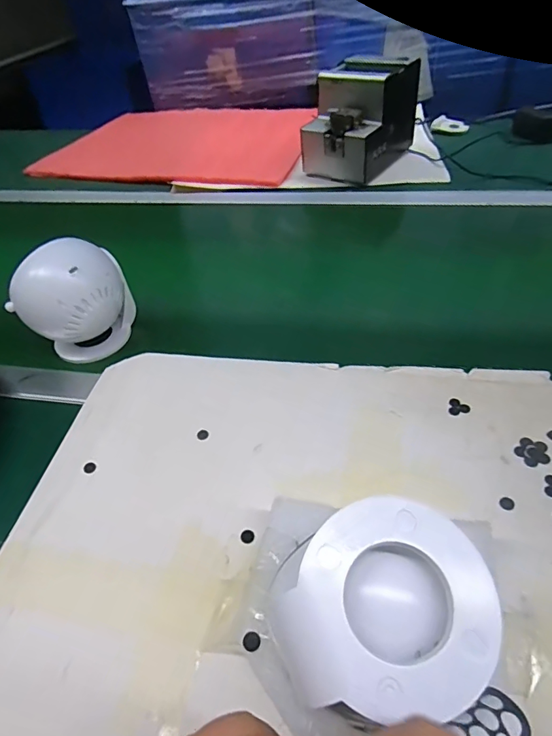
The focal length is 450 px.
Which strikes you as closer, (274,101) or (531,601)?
(531,601)

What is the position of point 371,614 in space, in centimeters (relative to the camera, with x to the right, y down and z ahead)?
(4.3, 11.2, 20.6)

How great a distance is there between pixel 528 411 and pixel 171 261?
1.162 m

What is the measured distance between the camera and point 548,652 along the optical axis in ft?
0.909

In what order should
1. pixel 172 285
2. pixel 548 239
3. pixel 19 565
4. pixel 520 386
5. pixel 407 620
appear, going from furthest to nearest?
pixel 172 285 → pixel 548 239 → pixel 520 386 → pixel 19 565 → pixel 407 620

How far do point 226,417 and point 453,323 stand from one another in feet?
3.085

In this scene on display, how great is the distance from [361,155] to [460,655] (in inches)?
28.21

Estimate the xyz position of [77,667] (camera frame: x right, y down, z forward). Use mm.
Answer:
(-130, 197, 298)

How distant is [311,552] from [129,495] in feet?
0.744

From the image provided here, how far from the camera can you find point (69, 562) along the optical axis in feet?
1.120

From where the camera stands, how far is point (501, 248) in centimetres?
109.0

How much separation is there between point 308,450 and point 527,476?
0.577 ft

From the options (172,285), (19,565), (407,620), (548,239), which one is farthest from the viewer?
(172,285)

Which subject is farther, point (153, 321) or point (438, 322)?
point (153, 321)

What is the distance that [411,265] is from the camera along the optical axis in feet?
4.005

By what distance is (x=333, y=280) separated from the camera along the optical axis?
1312 mm

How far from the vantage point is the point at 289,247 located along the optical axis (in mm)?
1311

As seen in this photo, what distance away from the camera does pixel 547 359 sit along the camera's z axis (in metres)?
1.045

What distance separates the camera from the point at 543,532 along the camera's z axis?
1.078ft

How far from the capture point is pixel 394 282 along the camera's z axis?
4.117 ft

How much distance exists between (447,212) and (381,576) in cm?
110.8

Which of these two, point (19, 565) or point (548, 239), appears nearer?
point (19, 565)

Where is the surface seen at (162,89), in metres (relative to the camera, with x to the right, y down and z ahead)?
(-0.275, -0.675, 1.098)
